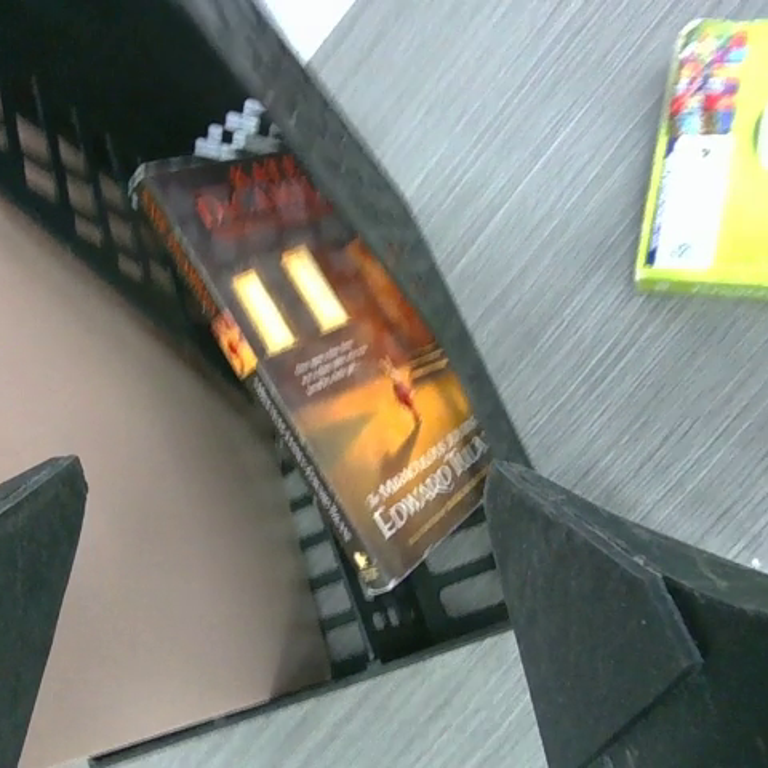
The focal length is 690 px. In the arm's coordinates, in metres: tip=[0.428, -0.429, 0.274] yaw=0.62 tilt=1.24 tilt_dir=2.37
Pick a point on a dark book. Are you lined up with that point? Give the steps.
Dark book: pixel (335, 352)
Where the gripper would land if lowered vertically: (509, 554)
Offset right in the image: about -0.044 m
Offset up in the image: about 0.081 m
Image right, in the arm's axes = (cos(yaw), sin(yaw)) = (cos(0.62), sin(0.62)) = (0.814, 0.581)
Image up, in the arm's axes = (-sin(yaw), cos(yaw)) = (-0.581, 0.814)
Move = offset right * image right + offset up * image up = -0.044 * (0.814, 0.581) + 0.081 * (-0.581, 0.814) = (-0.083, 0.040) m
Goal = tip + move = (0.428, -0.429) + (-0.083, 0.040) = (0.345, -0.389) m
Distance to move = sqrt((-0.083)^2 + 0.040^2) = 0.092 m
Lined up (within 0.02 m)? 0.092 >= 0.02, so no
